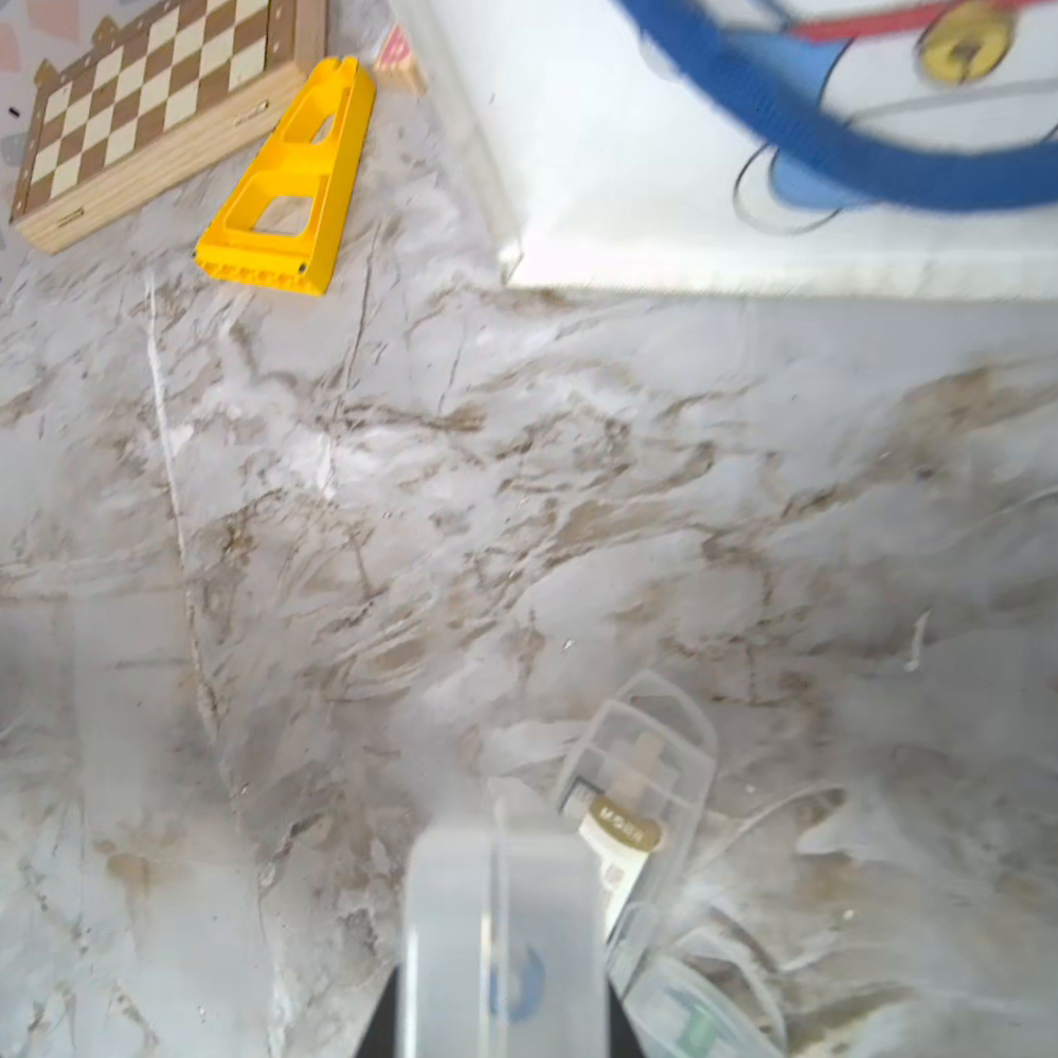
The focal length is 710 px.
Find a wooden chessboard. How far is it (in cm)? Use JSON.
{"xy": [184, 90], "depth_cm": 42.7}
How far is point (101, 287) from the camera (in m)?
0.467
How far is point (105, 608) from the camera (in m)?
0.380
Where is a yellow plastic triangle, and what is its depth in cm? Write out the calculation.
Position in the image: (297, 169)
Endpoints: (259, 284), (310, 73)
Apparent size = √((310 - 259)² + (284 - 73)²) = 217 px
Real size ≈ 11.8 cm
Distance from the camera = focal length × real size / apparent size = 710 × 11.8 / 217 = 38.6 cm
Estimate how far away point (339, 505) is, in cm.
32.7
